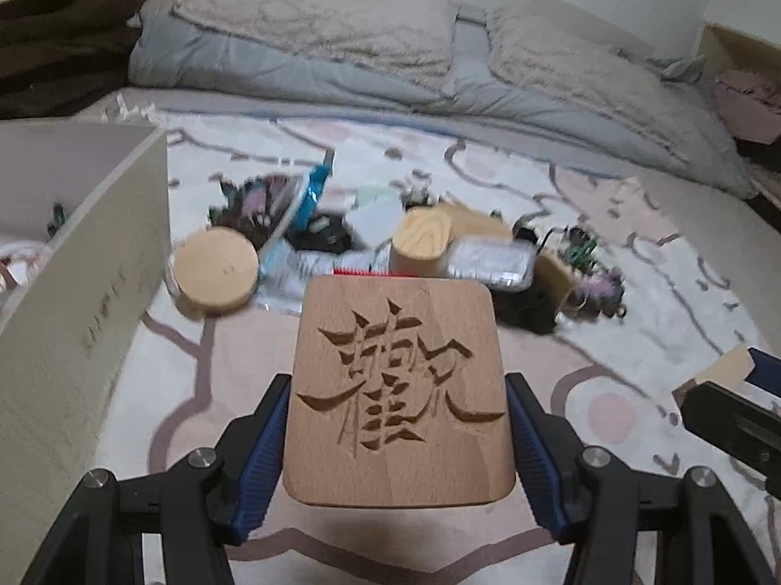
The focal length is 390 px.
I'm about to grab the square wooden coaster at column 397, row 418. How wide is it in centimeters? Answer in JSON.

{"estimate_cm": 6.1}

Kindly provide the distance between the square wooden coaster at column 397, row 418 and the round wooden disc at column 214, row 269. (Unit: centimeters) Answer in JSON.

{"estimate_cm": 22.0}

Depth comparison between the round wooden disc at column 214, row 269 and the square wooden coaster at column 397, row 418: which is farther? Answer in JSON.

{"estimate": "round wooden disc"}

